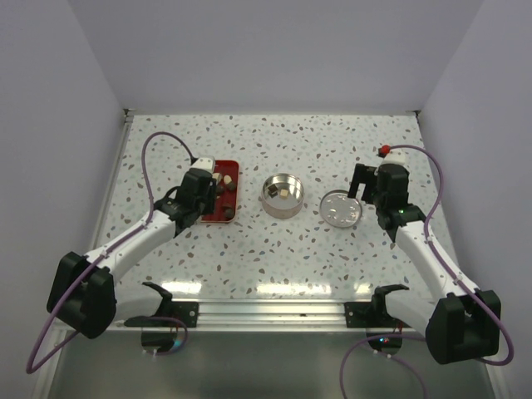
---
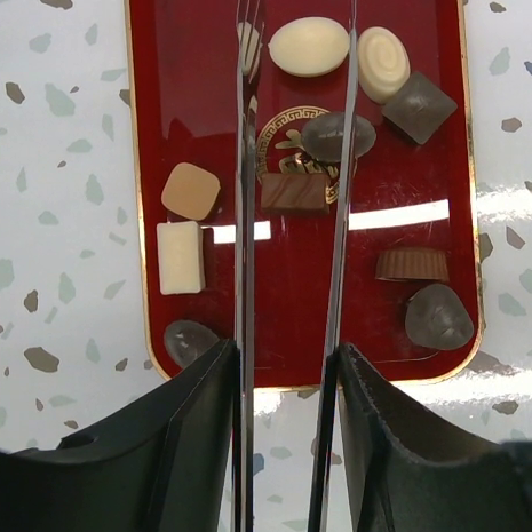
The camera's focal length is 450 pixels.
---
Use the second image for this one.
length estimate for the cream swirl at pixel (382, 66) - 0.037 m
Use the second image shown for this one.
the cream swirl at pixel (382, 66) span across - 0.025 m
